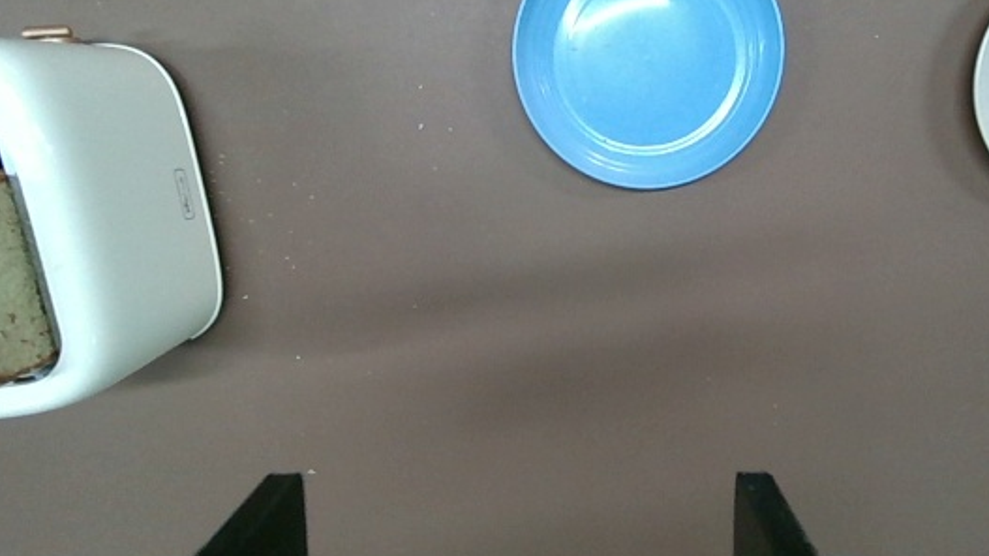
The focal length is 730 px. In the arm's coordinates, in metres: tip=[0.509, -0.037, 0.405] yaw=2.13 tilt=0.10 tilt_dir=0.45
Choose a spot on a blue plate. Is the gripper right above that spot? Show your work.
Blue plate: pixel (648, 34)
Going straight down, the gripper lands at: (561, 192)
Offset right in the picture: about 0.069 m
Offset up in the picture: about 0.118 m
Picture right, in the arm's axes = (cos(yaw), sin(yaw)) = (cos(2.13), sin(2.13)) = (-0.531, 0.848)
Picture up, in the arm's axes = (-sin(yaw), cos(yaw)) = (-0.848, -0.531)
Move = offset right * picture right + offset up * picture up = 0.069 * (-0.531, 0.848) + 0.118 * (-0.848, -0.531) = (-0.137, -0.004) m
Goal = tip + move = (0.509, -0.037) + (-0.137, -0.004) = (0.372, -0.041) m
Length of the move = sqrt((-0.137)^2 + (-0.004)^2) = 0.137 m
Lined up (within 0.02 m)? 0.137 >= 0.02, so no
